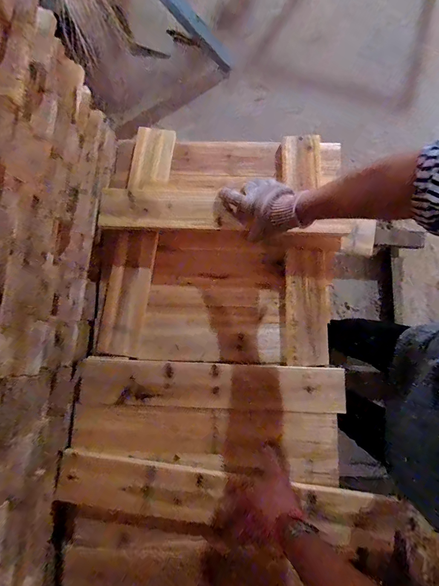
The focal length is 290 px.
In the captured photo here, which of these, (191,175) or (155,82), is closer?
(191,175)

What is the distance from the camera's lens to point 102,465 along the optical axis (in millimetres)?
547

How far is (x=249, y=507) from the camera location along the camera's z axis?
526 mm

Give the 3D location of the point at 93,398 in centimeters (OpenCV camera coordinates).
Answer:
(-25.0, 21.0, 57.2)

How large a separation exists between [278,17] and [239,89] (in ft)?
1.352

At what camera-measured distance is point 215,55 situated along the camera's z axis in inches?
50.53

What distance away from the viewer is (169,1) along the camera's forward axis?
106.0 cm

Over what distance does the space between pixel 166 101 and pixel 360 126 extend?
1135mm

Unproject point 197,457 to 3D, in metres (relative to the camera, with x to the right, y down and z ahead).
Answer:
(-0.041, 0.315, 0.552)

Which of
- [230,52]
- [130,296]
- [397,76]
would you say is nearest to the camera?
[130,296]

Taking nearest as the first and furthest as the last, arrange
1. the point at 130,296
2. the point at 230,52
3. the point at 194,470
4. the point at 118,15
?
the point at 194,470 < the point at 130,296 < the point at 118,15 < the point at 230,52

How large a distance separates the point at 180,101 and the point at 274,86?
0.541 m

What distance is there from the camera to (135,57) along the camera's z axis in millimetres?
1192

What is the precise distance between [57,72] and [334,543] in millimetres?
892

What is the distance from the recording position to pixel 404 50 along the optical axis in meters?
1.577

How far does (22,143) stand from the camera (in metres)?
0.381

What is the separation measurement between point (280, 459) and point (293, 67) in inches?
71.45

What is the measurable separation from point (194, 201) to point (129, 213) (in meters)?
0.136

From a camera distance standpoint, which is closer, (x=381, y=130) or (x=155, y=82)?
(x=155, y=82)

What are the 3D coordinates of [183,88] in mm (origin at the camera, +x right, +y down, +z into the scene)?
(-165, -946, 1339)

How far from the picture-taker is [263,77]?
1485 millimetres

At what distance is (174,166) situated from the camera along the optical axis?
66.8 cm

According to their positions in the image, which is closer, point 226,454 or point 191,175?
point 226,454
